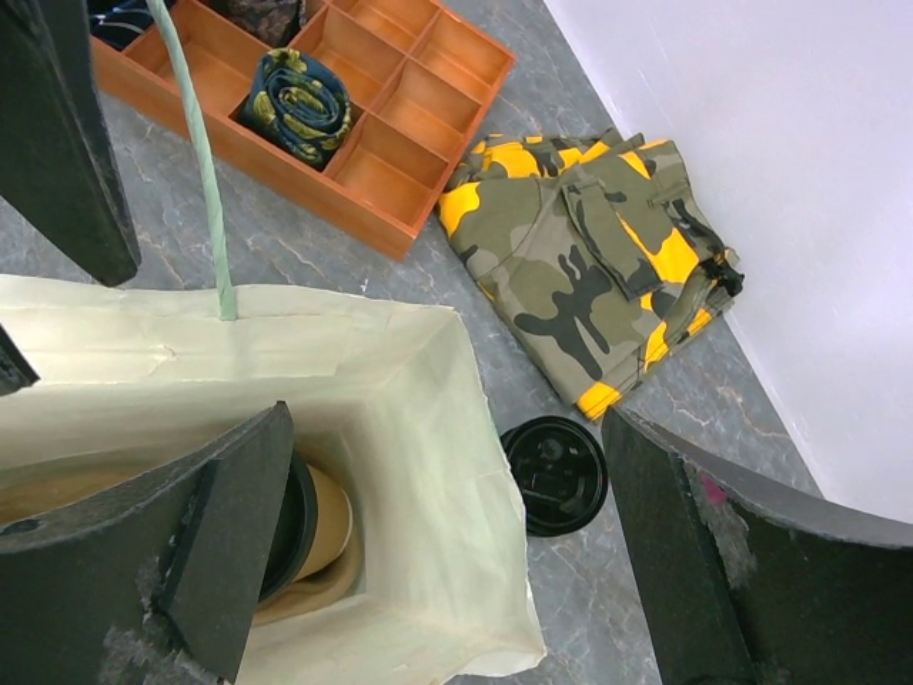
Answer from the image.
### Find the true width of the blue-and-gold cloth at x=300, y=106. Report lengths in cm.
Approximately 8.1 centimeters.

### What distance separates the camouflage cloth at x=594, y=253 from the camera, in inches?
Around 21.1 inches.

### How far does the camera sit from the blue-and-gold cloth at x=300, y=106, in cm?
It's 45.3 centimeters away.

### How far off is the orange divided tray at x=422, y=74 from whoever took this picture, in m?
That's 0.529 meters.

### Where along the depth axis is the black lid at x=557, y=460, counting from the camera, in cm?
Roughly 44.9 centimeters.

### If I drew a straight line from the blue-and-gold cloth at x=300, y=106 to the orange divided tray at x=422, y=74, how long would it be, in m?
roughly 0.138 meters

